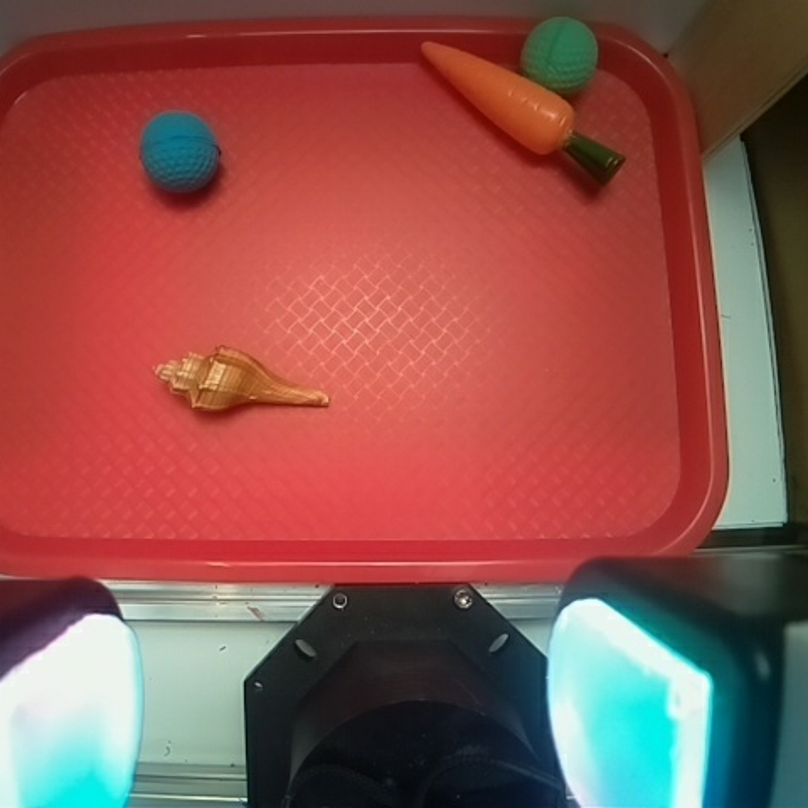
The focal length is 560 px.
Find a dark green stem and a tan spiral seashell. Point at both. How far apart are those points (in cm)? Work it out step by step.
Dark green stem: at (593, 159), depth ≈ 27.7 cm
Tan spiral seashell: at (233, 382), depth ≈ 27.4 cm
Difference across the image ≈ 21.7 cm
Depth difference = 27.7 - 27.4 = 0.3 cm
Straight-line distance = sqrt(difference across the image^2 + depth difference^2) = sqrt(21.7^2 + 0.3^2) = 21.7 cm
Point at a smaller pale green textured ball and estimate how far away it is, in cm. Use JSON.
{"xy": [558, 56], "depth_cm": 27.9}
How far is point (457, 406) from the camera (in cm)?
28.7
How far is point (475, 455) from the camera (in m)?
0.285
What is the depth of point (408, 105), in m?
0.304
